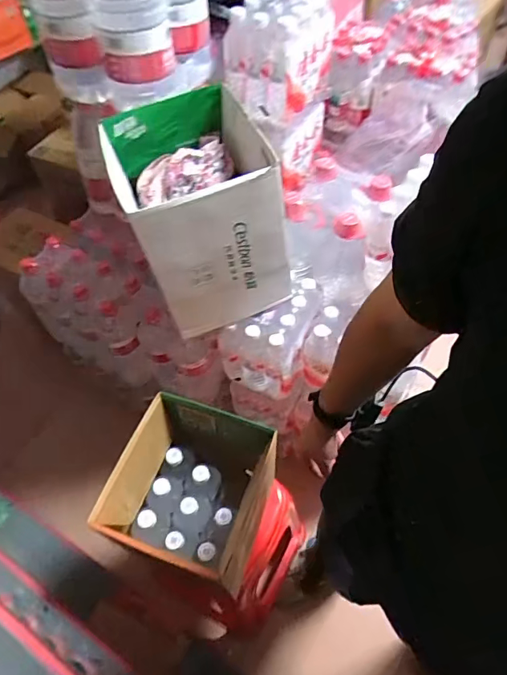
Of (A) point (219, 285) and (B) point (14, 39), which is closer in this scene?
(A) point (219, 285)

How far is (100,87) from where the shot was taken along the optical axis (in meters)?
1.019

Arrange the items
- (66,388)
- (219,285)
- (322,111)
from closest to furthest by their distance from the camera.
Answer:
(219,285)
(322,111)
(66,388)

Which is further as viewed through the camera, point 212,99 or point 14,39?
point 14,39

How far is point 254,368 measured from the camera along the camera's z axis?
3.597 feet

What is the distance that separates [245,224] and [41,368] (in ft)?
3.531

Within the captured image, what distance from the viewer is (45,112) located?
6.536 feet

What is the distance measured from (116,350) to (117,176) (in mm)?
456

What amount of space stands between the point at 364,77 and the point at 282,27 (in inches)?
15.97

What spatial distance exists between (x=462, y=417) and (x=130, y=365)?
98.3 cm

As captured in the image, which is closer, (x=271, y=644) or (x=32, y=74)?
(x=271, y=644)

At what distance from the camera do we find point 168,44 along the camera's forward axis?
0.933 metres

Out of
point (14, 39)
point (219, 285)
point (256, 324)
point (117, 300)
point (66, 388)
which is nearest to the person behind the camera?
point (219, 285)

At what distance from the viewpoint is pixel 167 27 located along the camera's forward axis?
0.893 m

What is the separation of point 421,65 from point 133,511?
1.250 meters

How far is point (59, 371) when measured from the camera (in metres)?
1.613

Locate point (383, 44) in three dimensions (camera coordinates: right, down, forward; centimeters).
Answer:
(35.8, -81.0, 127.3)

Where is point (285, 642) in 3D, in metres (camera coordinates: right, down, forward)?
(0.087, 0.834, 1.258)

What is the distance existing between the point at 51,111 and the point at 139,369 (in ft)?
4.641

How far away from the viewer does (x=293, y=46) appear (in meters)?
0.981

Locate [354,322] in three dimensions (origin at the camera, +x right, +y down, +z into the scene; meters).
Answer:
(0.121, -0.018, 0.549)

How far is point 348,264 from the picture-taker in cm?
111.7

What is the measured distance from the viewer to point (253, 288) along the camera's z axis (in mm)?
975
